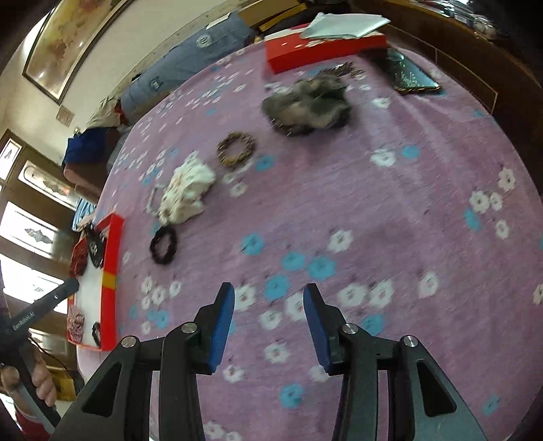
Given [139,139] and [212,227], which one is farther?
[139,139]

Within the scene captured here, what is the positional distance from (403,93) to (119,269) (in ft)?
1.69

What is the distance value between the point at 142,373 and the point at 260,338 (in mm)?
121

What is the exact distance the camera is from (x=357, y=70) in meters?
0.23

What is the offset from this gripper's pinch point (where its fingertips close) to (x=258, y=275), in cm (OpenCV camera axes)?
(-1.0, 0.1, 5.6)

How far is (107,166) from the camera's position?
1.39m

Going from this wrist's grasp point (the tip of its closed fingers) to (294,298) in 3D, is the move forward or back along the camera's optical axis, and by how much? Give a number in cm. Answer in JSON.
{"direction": "forward", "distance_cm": 3.5}

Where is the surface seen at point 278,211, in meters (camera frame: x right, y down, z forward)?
(0.010, -0.022, 0.199)

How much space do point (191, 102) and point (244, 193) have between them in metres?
0.38

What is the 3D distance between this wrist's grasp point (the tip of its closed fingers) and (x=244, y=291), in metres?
0.06

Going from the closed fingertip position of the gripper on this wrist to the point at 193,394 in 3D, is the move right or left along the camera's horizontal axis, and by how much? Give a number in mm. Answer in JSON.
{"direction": "left", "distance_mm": 24}

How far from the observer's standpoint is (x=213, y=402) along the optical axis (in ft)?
0.50

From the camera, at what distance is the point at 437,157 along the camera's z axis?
0.468 ft

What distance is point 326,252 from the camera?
166 mm

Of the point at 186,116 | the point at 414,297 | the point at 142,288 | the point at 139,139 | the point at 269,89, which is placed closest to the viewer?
the point at 414,297

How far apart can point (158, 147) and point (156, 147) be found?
0.01 meters

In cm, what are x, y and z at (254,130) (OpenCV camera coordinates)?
(-1.9, -14.2, 26.1)

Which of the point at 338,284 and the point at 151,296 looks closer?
the point at 338,284

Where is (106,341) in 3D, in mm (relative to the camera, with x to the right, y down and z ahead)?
(-261, 172, 225)

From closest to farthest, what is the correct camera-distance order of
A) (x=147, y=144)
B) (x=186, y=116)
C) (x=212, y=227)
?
(x=212, y=227) → (x=186, y=116) → (x=147, y=144)

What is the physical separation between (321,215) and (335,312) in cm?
10.7

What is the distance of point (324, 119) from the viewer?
0.549 feet

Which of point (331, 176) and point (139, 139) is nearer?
point (331, 176)

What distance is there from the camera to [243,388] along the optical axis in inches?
5.87

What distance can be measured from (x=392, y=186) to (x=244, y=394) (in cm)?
23.0

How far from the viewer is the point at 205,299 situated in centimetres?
20.0

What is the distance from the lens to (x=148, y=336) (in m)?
0.22
